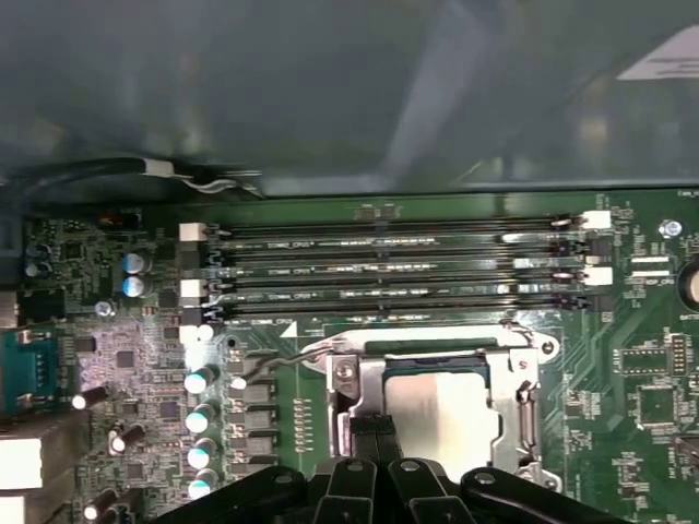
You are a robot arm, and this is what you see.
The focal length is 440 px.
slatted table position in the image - Slatted table not visible.
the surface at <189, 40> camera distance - 0.063 m.
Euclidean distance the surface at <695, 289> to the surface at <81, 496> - 0.257 m.
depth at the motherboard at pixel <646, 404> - 0.175 m.
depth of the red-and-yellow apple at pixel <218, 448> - Not in view.
